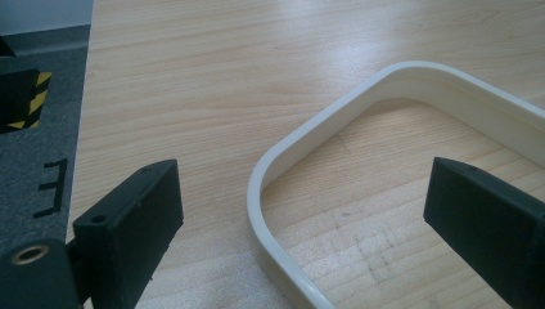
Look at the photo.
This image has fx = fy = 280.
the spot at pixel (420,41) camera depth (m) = 0.263
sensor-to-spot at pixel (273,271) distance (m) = 0.125
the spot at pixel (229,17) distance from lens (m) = 0.284
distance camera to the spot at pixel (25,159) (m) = 0.897
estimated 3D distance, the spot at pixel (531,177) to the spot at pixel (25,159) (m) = 1.206
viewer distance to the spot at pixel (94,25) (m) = 0.273
